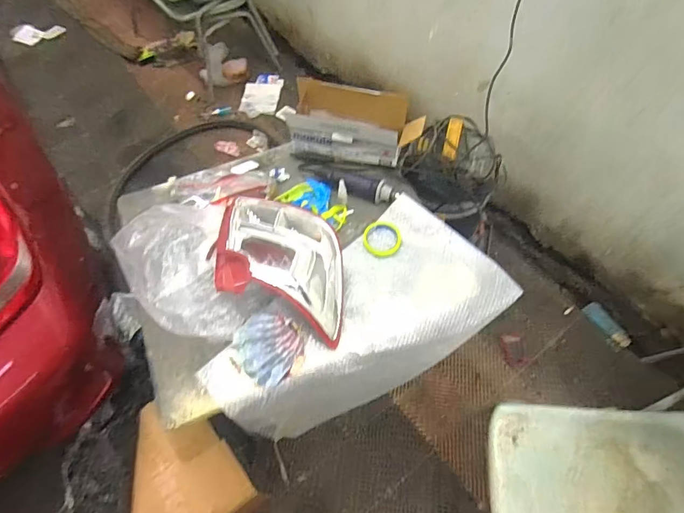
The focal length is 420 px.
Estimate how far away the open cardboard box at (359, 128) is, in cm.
119.1
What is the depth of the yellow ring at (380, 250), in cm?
107.4
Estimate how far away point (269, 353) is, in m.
0.919
